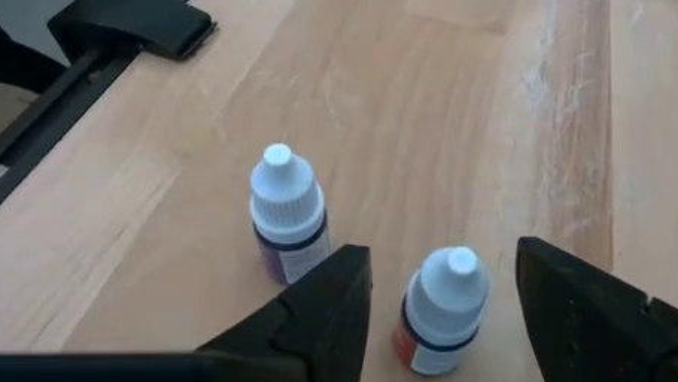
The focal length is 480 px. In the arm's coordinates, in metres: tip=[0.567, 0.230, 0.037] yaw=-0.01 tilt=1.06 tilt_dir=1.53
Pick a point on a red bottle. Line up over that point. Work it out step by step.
Red bottle: at (441, 311)
Going straight down, the gripper lands at: (431, 315)
Offset right in the image ≈ -0.002 m
Offset up in the image ≈ -0.015 m
Image right, in the arm's axes = (cos(yaw), sin(yaw)) = (cos(-0.01), sin(-0.01)) = (1.000, -0.010)
Image up, in the arm's axes = (-sin(yaw), cos(yaw)) = (0.010, 1.000)
Move = offset right · image right + offset up · image up = -0.002 · (1.000, -0.010) + (-0.015) · (0.010, 1.000) = (-0.002, -0.015) m
Goal = tip + move = (0.567, 0.230) + (-0.002, -0.015) = (0.565, 0.215) m
Distance to move = √((-0.002)² + (-0.015)²) = 0.015 m
Already lined up (within 0.02 m)? 0.015 < 0.02, so yes
